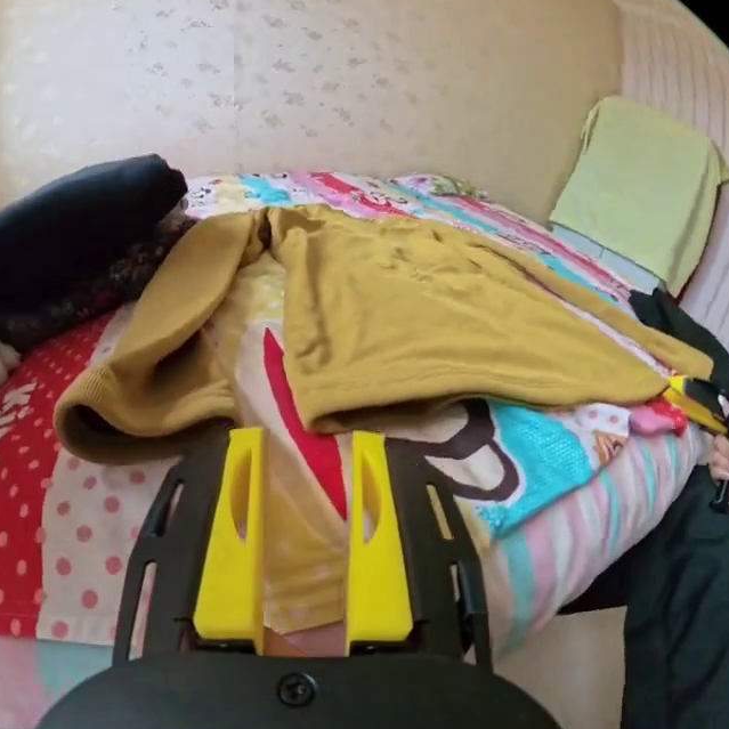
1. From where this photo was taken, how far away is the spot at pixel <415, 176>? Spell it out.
one thousand six hundred fifty-four millimetres
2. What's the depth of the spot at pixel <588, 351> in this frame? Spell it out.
three hundred ninety-three millimetres
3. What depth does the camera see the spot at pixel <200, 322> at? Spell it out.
two hundred twenty-eight millimetres
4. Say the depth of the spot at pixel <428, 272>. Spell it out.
five hundred seventeen millimetres
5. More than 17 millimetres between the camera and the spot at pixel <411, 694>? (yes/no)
yes
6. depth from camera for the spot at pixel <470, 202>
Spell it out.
one thousand five hundred sixty millimetres
